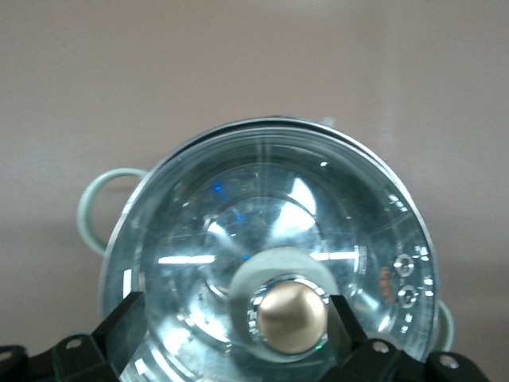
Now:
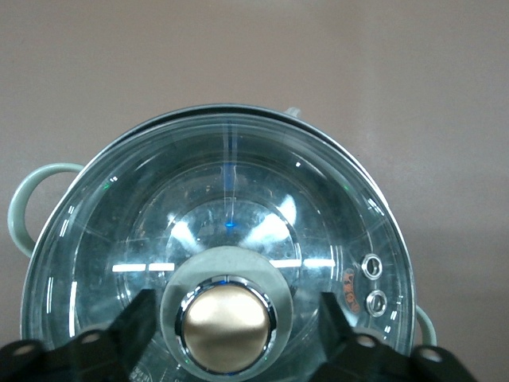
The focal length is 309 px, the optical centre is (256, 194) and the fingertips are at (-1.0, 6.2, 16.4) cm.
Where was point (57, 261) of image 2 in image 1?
[126, 259]
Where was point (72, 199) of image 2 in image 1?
[137, 205]
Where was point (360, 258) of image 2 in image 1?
[392, 257]
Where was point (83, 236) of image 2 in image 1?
[145, 237]
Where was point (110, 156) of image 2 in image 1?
[168, 168]
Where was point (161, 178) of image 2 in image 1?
[199, 179]
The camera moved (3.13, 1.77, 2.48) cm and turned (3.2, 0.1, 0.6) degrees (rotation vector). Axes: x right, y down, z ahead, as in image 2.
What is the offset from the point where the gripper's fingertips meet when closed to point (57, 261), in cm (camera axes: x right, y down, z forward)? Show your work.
Match in image 1: (126, 259)
Lens distortion: small
Without the rotation = (126, 259) rotated by (-3.2, -0.1, -0.6) degrees = (124, 279)
Shift in x = 124 - 57 = 67 px
Pixels from centre = 124 - 256 = -132 px
Depth = (focal length * move right - pixels from centre * move ahead) / shift = (309 * 3.13 - (-132) * 2.48) / 67 = (967.17 - (-327.36)) / 67 = 1294.53 / 67 = 19.3 cm
Right of the camera ≈ -12.6 cm
Down from the camera ≈ 4.2 cm
From the fingertips = (right, down, depth) - fingertips = (-12.6, 4.2, 19.3) - (-1.0, 6.2, 16.4) = (-11.6, -2.0, 2.9) cm
Between the fingers? no
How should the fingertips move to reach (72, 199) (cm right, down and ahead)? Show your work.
Match in image 1: (137, 205)
Lens distortion: small
Without the rotation = (137, 205) rotated by (-3.2, -0.1, -0.6) degrees = (136, 224)
Shift in x = 136 - 72 = 64 px
Pixels from centre = 136 - 256 = -120 px
Depth = (focal length * move right - pixels from centre * move ahead) / shift = (309 * 3.13 - (-120) * 2.48) / 64 = (967.17 - (-297.6)) / 64 = 1264.77 / 64 = 19.8 cm
Right of the camera ≈ -12.0 cm
Down from the camera ≈ 0.3 cm
From the fingertips = (right, down, depth) - fingertips = (-12.0, 0.3, 19.8) - (-1.0, 6.2, 16.4) = (-11.0, -5.9, 3.4) cm
Between the fingers? no
